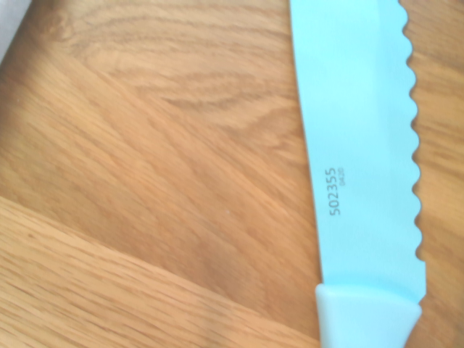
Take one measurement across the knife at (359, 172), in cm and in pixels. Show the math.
True span ~ 3.4 cm
Endpoints: (311, 177), (417, 167)
Apparent span = sqrt((417 - 311)**2 + (177 - 167)**2) = 106 px
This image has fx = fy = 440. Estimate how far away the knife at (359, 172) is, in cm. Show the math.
Depth = focal length * true span / apparent span = 440 * 3.4 / 106 = 14.1 cm
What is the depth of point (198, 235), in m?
0.142
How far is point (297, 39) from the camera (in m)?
0.139
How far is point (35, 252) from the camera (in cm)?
14.1
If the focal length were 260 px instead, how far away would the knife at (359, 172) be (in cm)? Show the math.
Depth = focal length * true span / apparent span = 260 * 3.4 / 106 = 8.3 cm
